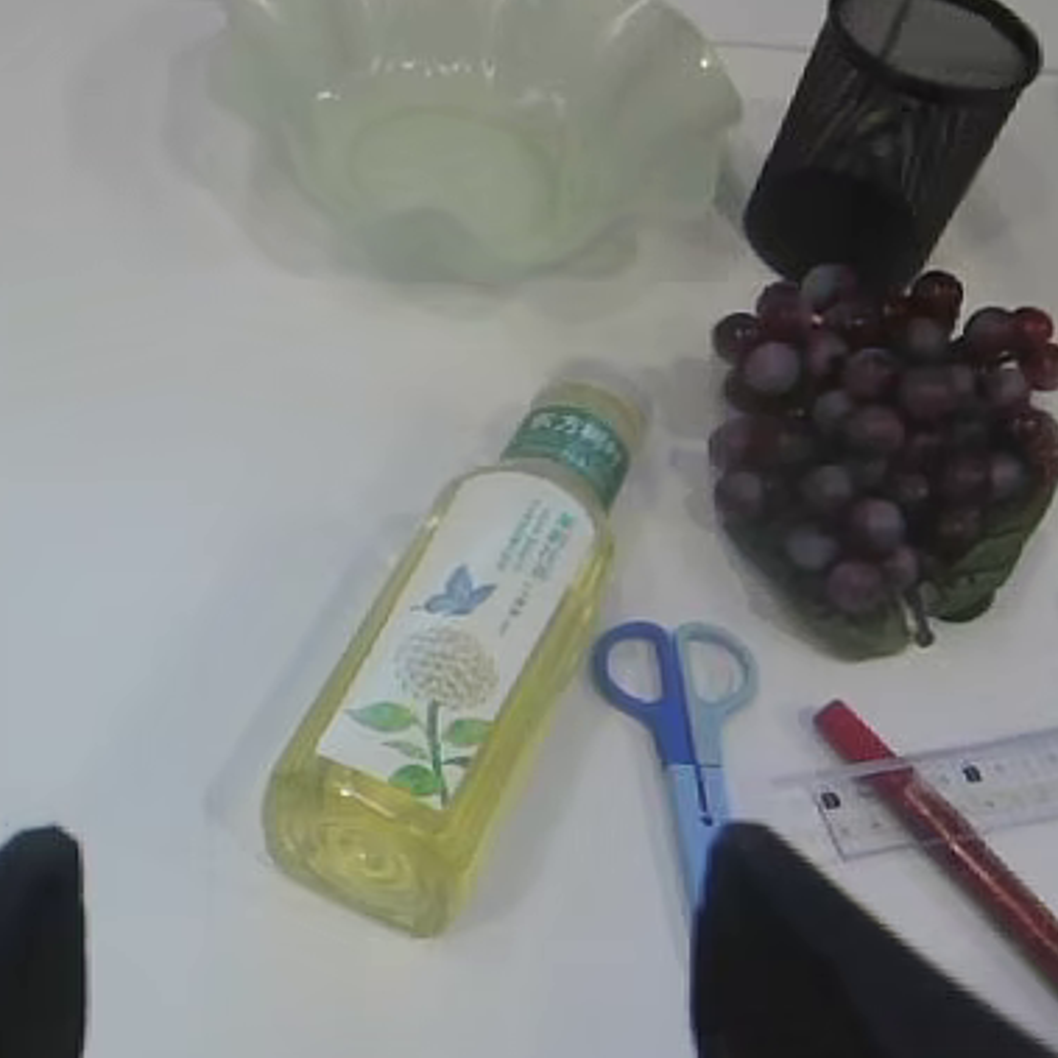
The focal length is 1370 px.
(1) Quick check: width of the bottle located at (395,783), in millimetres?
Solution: 59 millimetres
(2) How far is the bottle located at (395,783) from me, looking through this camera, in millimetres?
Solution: 353 millimetres
